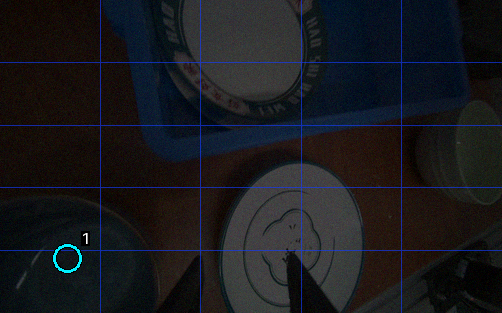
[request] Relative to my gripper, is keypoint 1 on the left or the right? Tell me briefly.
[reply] Hmm, left.
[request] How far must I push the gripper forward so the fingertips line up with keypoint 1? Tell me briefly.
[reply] Roughly 47 mm.
